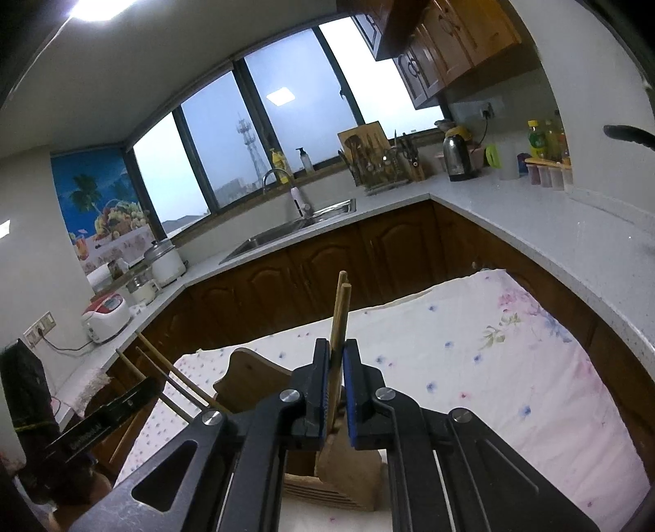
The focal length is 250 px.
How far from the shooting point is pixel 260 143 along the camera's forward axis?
1624 millimetres

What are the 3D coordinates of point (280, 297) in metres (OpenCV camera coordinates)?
(-0.271, 0.086, 1.305)

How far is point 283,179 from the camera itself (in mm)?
1552

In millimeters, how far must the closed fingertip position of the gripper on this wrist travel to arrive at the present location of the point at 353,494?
134

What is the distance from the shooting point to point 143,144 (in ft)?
5.213

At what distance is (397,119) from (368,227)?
3.319ft

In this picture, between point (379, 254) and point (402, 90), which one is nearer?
point (379, 254)

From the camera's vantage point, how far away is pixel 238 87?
141.9cm

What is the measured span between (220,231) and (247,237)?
0.236m

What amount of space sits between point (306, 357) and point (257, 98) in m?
1.893

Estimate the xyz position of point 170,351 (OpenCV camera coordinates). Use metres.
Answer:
(-0.851, 0.375, 1.099)

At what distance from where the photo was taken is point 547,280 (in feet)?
1.092

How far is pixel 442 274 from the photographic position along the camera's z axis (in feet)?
3.911

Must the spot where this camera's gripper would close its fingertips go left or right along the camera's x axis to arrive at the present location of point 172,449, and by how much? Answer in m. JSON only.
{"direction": "left", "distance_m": 0.044}

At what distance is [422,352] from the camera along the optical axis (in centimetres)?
34.2

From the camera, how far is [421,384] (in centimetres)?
29.4

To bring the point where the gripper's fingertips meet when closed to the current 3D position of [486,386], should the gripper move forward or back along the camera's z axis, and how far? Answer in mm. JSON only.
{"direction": "forward", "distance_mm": 115}

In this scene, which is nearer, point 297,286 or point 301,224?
point 297,286

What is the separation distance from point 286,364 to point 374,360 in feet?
0.533

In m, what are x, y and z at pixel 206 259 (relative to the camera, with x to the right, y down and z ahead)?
(-1.017, -0.175, 1.857)

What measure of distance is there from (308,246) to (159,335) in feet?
2.969

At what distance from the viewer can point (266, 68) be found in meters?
1.353

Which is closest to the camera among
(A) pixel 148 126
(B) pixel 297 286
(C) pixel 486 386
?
(C) pixel 486 386

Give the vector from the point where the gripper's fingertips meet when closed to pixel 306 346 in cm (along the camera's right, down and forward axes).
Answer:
(-4.8, 8.5, 32.2)

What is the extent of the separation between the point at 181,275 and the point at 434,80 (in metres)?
2.019

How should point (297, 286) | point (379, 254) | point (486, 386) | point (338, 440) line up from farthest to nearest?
point (297, 286) → point (379, 254) → point (486, 386) → point (338, 440)

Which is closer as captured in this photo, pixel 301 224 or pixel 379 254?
pixel 379 254
